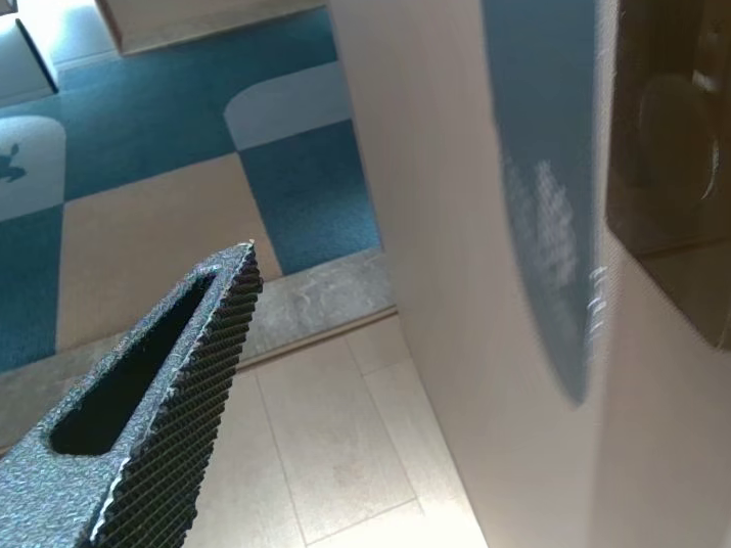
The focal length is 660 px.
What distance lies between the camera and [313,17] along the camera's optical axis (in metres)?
2.80

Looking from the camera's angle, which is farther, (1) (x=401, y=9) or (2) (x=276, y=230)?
(2) (x=276, y=230)

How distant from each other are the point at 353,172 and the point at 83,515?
6.050 feet

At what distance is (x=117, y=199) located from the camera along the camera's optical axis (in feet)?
6.62

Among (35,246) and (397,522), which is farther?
(35,246)

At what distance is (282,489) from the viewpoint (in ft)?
3.86

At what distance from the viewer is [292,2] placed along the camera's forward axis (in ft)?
9.37

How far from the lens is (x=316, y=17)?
2795mm

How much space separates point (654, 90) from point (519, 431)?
0.39 meters

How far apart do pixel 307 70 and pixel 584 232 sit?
7.544 ft

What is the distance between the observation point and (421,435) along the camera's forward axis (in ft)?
3.92

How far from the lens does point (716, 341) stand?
17.8 cm

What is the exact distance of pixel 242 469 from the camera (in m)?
1.23

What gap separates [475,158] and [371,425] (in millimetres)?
894

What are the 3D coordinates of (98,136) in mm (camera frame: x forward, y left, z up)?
(2356, 882, 457)

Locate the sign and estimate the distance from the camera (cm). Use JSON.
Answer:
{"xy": [544, 192], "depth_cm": 30.9}

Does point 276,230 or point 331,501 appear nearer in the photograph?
point 331,501

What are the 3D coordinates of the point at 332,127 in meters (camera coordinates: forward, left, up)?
(2.101, 0.096, 0.454)
